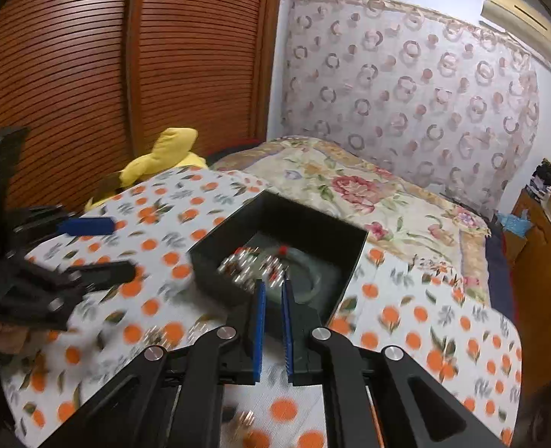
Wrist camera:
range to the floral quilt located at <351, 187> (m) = 1.1
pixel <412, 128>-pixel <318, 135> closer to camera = pixel <412, 128>
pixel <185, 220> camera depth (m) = 0.3
